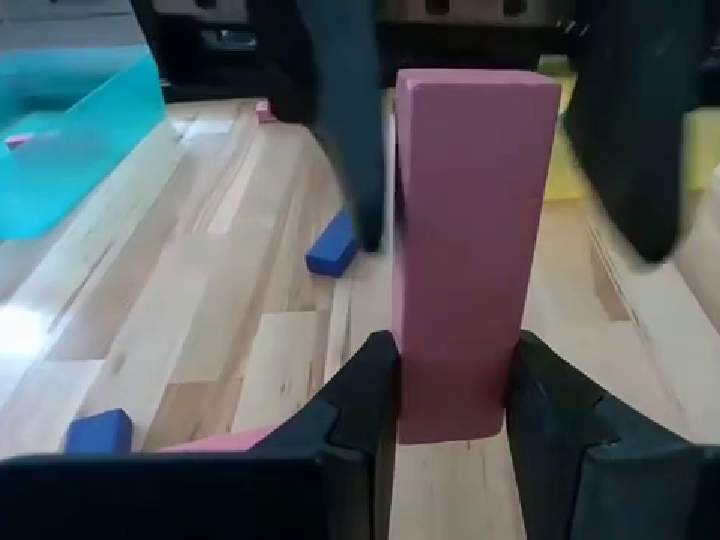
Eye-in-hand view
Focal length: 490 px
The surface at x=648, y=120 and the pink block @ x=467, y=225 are 3.7 cm apart.
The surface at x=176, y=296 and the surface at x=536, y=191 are 29.5 cm apart.
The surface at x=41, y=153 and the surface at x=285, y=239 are 20.2 cm apart.
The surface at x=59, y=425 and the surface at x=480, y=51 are 27.1 cm apart.
